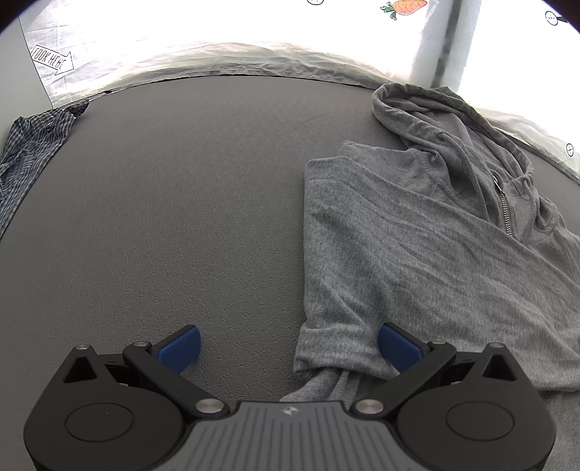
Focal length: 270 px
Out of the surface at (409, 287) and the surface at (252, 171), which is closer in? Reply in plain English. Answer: The surface at (409, 287) is nearer the lens.
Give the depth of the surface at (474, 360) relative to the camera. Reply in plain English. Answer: About 7.8 cm.
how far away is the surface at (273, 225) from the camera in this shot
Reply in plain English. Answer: Looks like 19.9 cm.
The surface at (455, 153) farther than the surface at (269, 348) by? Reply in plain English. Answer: My estimate is 5.7 cm.
